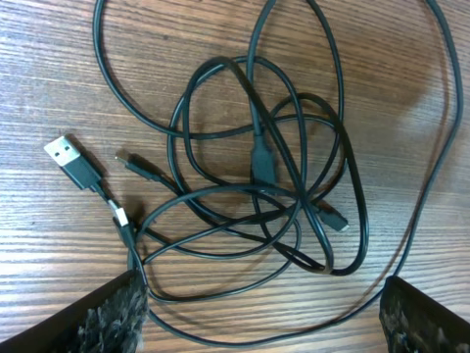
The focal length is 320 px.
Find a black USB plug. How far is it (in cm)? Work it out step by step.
Position in the image: (76, 166)
Edges: (52, 142), (103, 193)
Size in pixels = √((103 − 52)² + (193 − 142)²) = 72 px
Actual size ≈ 3.8 cm
Depth = focal length × actual size / size in pixels = 320 × 3.8 / 72 = 16.9 cm
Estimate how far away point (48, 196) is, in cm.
17.9
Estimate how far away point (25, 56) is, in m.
0.152
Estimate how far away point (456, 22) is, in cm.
22.1
